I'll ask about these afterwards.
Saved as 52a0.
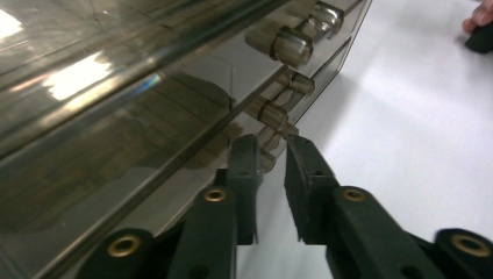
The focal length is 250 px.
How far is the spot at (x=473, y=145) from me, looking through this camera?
That's 17.9 centimeters.
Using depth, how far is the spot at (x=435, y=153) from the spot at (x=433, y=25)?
Approximately 19.8 centimeters.
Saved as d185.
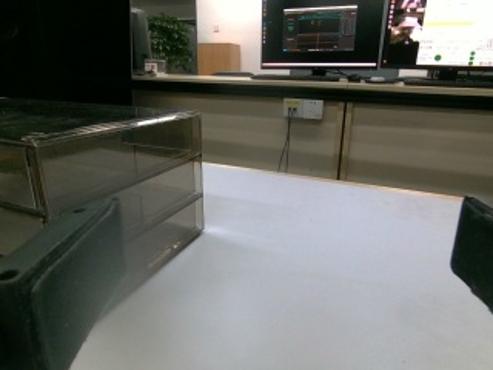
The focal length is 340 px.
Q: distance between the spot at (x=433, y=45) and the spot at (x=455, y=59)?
About 8.9 centimeters apart.
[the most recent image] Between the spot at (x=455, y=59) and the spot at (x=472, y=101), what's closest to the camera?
The nearer one is the spot at (x=472, y=101).
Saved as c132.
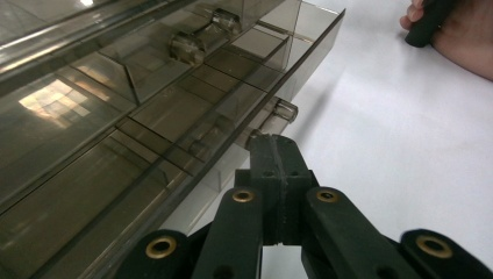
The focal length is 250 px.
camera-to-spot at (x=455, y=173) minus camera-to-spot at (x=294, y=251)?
Just about 4.4 centimeters.
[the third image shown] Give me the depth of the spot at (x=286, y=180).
Looks like 7.8 centimeters.
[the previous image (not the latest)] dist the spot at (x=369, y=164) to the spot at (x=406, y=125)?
Somewhere around 16.9 centimeters.
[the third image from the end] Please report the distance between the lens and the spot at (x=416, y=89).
It's about 21.1 centimeters away.
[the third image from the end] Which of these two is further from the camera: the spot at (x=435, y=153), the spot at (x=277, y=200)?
The spot at (x=435, y=153) is farther.
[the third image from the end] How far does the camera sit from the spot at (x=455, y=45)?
Depth: 26.3 centimeters.
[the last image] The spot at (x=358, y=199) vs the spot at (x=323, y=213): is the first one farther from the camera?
Yep.
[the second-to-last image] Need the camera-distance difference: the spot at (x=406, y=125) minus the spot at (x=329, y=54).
Something like -26.5 centimeters.
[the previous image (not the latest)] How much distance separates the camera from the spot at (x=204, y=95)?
The spot at (x=204, y=95) sits about 131.0 centimeters away.
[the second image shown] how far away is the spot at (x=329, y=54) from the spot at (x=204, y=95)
Close to 51.8 centimeters.
